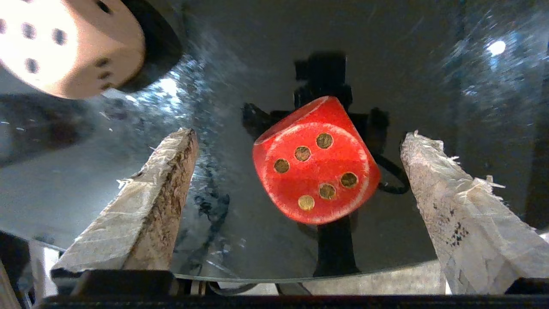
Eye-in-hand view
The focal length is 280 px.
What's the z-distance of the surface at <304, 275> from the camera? Roughly 201 mm.
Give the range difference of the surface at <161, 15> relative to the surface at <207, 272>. Roughly -43 mm.
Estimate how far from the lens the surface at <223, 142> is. Roughly 185 mm.
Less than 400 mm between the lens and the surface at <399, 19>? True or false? True.
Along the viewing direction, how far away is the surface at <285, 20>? Roughly 161 mm.
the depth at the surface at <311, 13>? Roughly 158 mm.
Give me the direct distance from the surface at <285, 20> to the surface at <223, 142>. Roughly 85 mm.
